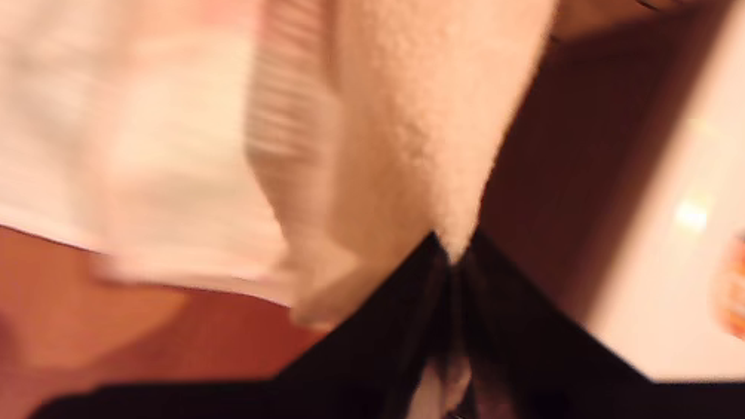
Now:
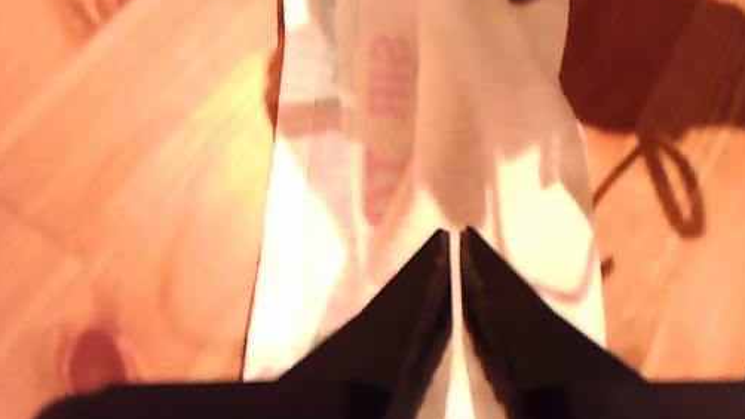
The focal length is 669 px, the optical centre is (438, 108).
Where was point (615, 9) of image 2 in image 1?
out of view
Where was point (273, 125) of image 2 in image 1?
out of view
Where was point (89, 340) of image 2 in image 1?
out of view
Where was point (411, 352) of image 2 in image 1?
on the gripper
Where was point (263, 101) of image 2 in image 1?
out of view
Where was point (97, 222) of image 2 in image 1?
out of view
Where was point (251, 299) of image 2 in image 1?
out of view
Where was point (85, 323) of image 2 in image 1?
out of view
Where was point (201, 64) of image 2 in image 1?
out of view
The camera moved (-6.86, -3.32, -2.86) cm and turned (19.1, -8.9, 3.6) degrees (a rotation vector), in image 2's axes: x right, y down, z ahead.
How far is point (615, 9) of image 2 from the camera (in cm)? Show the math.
In image 1: out of view, so can't triangulate
Depth ≈ 30.9 cm
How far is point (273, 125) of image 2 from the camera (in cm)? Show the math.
In image 1: out of view, so can't triangulate
Depth ≈ 24.4 cm
